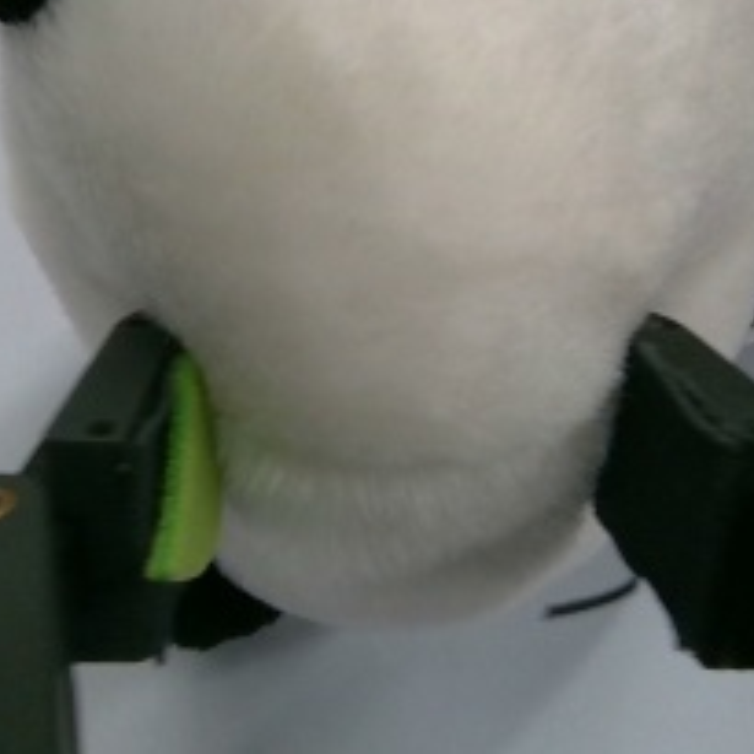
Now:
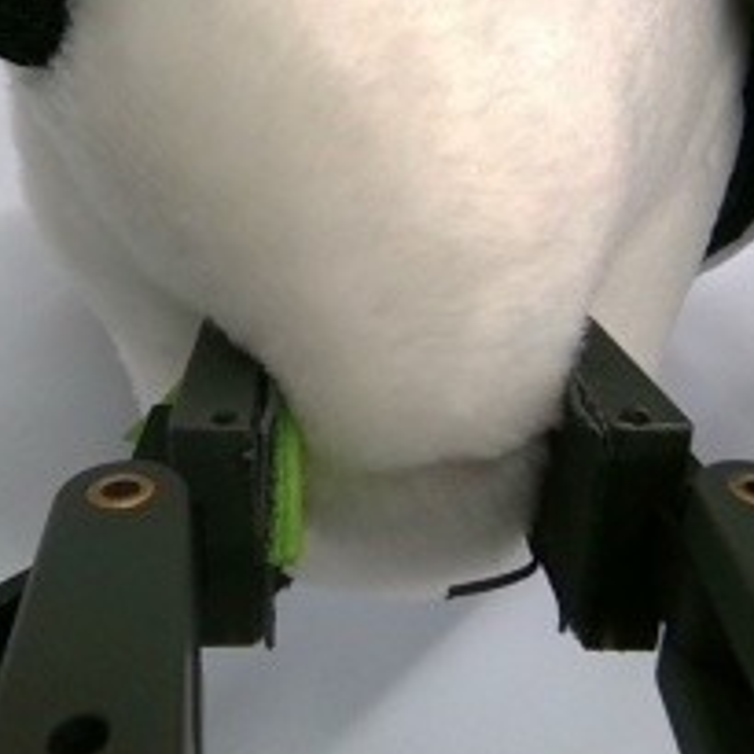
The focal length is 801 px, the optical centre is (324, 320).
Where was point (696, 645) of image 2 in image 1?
on the gripper
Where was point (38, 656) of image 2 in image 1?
on the gripper
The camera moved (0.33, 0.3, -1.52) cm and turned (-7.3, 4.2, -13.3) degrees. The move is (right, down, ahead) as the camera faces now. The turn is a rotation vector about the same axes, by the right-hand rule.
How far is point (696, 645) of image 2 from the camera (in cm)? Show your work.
In image 1: it moves with the camera, so can't triangulate
Estimated depth ≈ 7.1 cm
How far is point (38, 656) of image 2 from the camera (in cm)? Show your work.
In image 1: it moves with the camera, so can't triangulate
Estimated depth ≈ 5.2 cm
